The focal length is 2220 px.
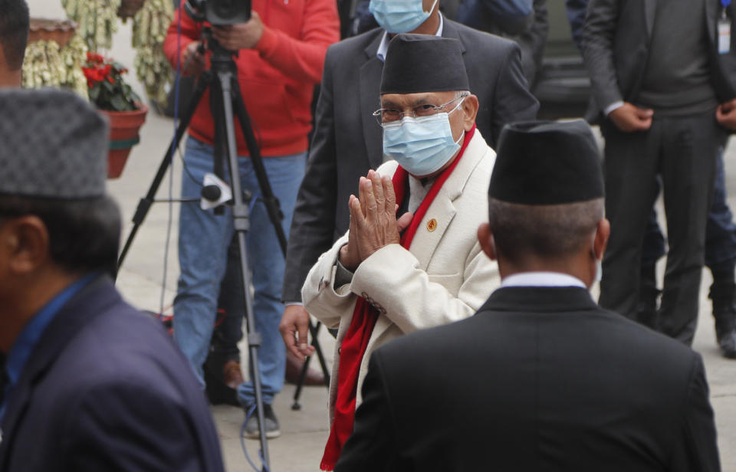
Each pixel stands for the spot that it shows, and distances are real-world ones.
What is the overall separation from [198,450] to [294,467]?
18.2 feet

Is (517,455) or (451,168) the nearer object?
(517,455)

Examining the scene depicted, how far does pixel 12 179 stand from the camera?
2.79 m

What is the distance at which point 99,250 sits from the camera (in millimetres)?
2967

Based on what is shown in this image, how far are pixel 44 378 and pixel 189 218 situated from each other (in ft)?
20.0

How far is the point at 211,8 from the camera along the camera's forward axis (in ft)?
26.2

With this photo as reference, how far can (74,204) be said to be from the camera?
2877 mm

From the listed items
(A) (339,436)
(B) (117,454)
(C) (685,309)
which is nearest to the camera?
(B) (117,454)

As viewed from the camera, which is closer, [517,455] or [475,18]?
[517,455]

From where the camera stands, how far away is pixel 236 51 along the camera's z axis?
27.1 feet

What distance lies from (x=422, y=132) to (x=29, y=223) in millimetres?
2693

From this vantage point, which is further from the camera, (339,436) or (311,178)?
(311,178)

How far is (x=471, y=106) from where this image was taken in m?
5.73

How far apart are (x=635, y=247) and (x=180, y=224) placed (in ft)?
7.76

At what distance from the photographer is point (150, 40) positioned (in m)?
9.95

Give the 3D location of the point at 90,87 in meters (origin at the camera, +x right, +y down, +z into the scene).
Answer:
(-1.19, -0.64, 9.52)

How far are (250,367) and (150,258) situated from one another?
5.92m

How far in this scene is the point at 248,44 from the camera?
8.18 m

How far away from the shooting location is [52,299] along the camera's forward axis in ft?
9.66

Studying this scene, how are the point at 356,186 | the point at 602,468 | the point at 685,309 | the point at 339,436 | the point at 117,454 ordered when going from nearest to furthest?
the point at 117,454, the point at 602,468, the point at 339,436, the point at 356,186, the point at 685,309

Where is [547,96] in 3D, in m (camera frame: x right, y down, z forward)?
(1.45, -1.13, 17.94)

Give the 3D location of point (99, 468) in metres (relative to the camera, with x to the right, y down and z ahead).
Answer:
(-0.33, 0.28, 2.70)

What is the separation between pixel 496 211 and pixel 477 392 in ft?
1.50
